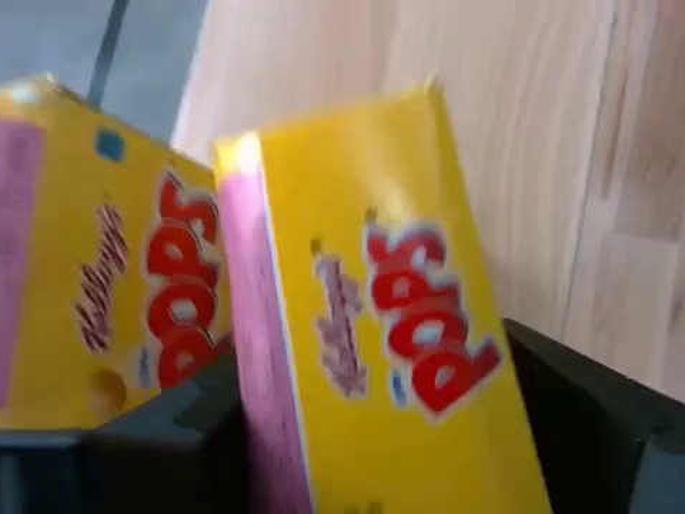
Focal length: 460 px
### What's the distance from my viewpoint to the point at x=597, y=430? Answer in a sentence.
Measured from the camera, the point at x=597, y=430 is 2.6 inches away.

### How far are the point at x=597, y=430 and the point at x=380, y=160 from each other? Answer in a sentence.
Between the point at x=597, y=430 and the point at x=380, y=160, the distance is 2.0 inches.

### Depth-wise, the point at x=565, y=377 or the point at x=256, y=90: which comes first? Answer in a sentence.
From the camera's viewpoint, the closer of the point at x=565, y=377 and the point at x=256, y=90 is the point at x=565, y=377.

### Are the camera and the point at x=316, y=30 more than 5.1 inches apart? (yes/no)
Yes.

